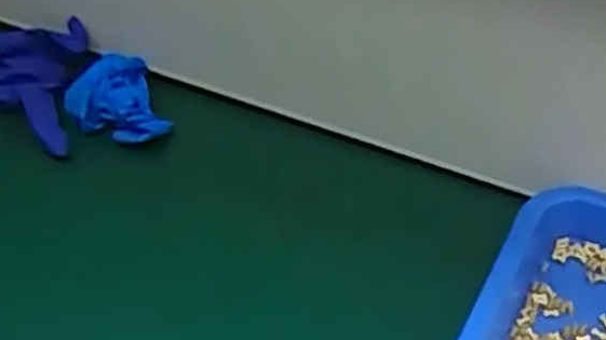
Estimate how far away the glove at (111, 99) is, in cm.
64.1
